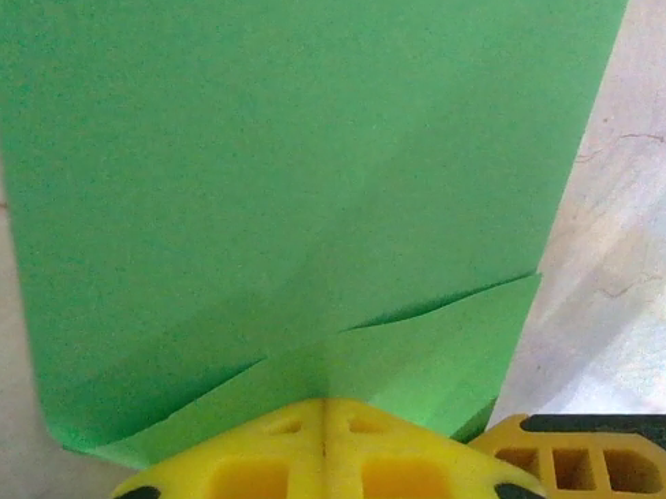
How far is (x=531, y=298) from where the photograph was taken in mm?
127

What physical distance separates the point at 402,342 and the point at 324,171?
0.043 meters

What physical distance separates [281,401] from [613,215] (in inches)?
4.11

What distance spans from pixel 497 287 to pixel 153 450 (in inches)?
2.95

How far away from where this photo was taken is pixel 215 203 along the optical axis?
0.062 m

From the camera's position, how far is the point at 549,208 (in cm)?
11.5

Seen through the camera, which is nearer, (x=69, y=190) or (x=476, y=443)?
(x=69, y=190)

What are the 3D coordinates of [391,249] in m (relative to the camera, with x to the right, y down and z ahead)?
(0.009, 0.000, 0.087)

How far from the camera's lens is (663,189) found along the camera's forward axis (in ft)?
0.515

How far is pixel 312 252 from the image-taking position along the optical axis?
76 millimetres

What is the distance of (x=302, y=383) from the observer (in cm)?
8.7

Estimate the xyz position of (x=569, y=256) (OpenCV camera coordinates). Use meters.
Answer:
(0.059, 0.002, 0.134)

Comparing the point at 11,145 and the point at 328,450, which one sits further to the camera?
the point at 328,450

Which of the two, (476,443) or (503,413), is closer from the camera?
(476,443)

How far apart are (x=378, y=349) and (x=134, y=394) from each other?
44 mm

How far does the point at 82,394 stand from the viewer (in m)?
0.062

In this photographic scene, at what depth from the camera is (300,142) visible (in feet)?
0.216

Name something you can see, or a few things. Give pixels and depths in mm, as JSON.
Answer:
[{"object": "paper", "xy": [298, 141], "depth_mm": 66}]
